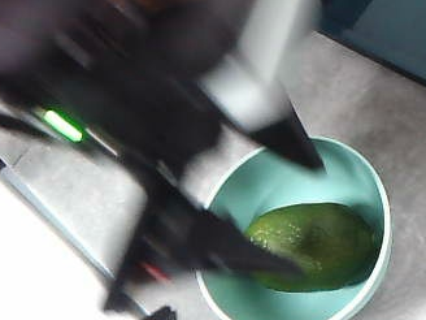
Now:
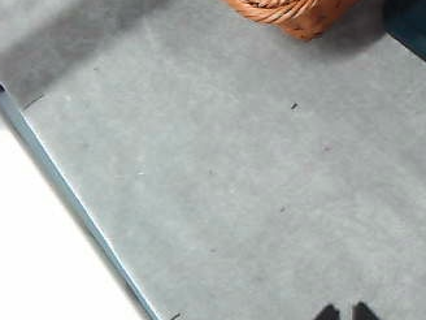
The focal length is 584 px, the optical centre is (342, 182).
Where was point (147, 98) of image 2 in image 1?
hidden
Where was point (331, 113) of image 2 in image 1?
hidden
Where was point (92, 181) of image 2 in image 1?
[81, 216]
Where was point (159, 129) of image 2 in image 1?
hidden
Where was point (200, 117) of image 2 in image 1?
hidden
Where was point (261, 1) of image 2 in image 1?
hidden
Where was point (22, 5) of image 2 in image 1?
hidden
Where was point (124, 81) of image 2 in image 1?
hidden
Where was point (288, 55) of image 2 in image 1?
hidden
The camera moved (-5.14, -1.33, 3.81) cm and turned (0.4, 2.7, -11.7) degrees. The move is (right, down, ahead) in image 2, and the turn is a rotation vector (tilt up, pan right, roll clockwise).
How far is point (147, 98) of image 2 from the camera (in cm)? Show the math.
Same point in image 1: hidden, so can't triangulate
Depth ≈ 43.3 cm
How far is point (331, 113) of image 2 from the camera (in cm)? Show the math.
Same point in image 1: hidden, so can't triangulate
Depth ≈ 39.4 cm
